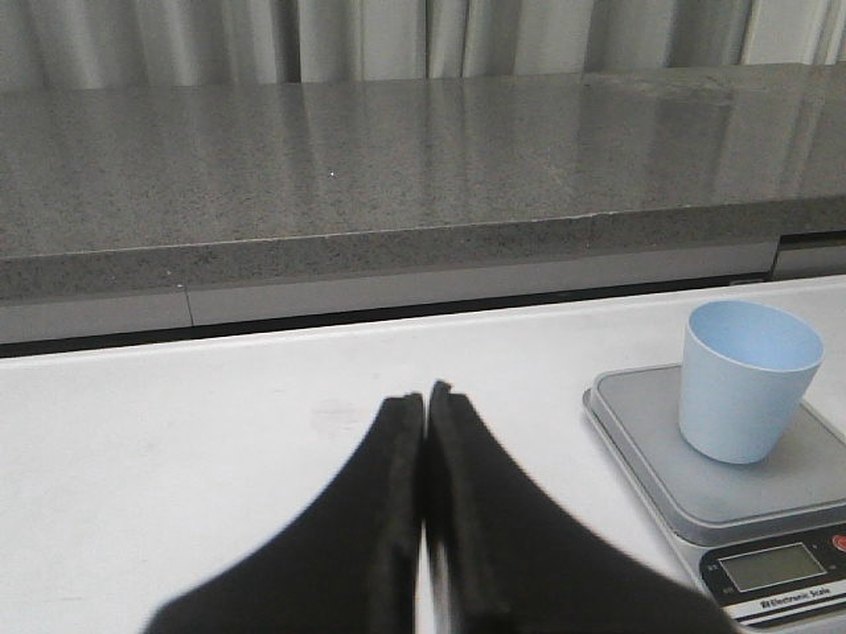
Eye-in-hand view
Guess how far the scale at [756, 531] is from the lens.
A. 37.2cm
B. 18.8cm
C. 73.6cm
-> A.
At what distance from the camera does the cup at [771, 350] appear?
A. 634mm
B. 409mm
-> B.
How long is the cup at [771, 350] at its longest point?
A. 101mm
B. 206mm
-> A.
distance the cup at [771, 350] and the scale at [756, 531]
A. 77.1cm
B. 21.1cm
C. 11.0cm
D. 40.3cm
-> C.
